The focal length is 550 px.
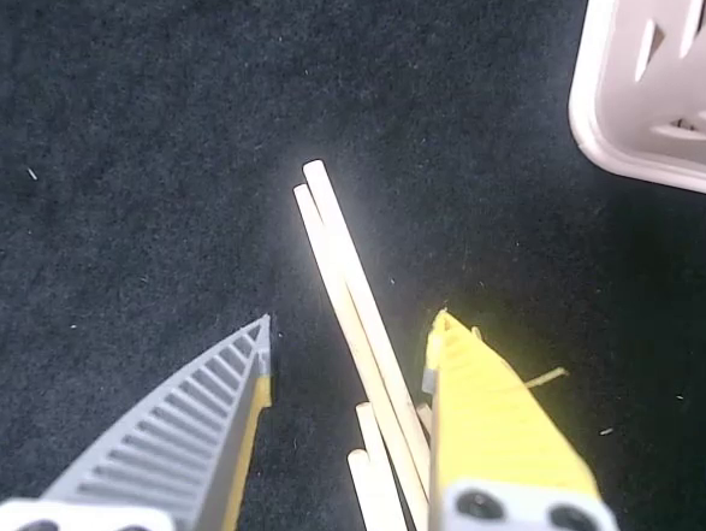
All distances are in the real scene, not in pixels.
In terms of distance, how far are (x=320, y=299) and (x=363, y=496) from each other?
0.191ft

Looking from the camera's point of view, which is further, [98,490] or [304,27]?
[304,27]

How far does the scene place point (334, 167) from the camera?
16.0 centimetres

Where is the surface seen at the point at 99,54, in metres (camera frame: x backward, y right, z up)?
(-0.154, -0.073, 0.060)

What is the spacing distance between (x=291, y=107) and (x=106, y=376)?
0.094 meters

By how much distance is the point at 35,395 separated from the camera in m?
0.154

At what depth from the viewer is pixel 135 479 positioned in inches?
3.23

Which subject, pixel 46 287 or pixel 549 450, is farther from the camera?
pixel 46 287

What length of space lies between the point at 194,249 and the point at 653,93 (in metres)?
0.128

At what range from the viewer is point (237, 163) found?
15.7 cm

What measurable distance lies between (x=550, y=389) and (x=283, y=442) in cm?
8.0

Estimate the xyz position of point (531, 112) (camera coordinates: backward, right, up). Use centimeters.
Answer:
(-16.4, 5.3, 4.5)

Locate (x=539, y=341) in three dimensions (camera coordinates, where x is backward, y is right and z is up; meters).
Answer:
(-0.165, 0.055, -0.022)

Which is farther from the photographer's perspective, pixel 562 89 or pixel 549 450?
pixel 562 89

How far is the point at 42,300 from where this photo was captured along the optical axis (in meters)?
0.154

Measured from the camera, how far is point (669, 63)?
13.0cm

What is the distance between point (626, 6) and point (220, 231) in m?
0.127

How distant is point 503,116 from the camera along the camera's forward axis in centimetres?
16.3

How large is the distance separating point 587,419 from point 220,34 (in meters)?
0.156

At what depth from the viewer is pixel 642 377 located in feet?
0.551

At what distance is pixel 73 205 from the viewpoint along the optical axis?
0.154 metres
